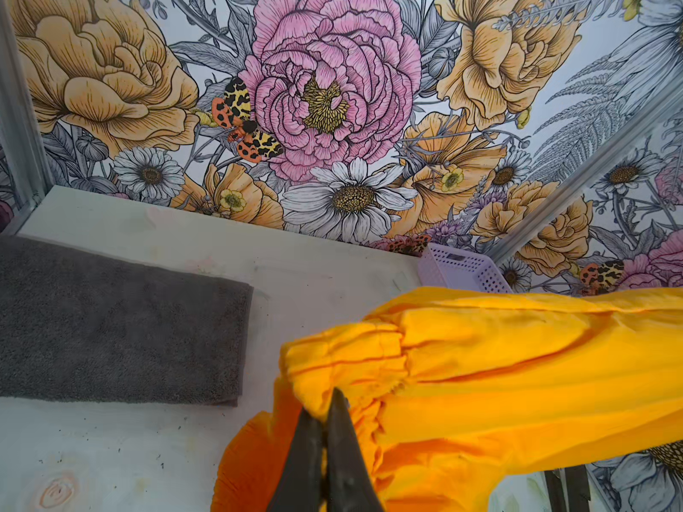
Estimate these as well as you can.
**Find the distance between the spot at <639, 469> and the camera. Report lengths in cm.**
65.8 cm.

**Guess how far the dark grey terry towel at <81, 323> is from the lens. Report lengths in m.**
0.391 m.

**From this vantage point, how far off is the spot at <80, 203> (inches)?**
20.7 in.

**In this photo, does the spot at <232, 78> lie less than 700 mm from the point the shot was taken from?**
Yes.

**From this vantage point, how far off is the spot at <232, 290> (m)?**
0.513 m.

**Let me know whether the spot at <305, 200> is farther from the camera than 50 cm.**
Yes.

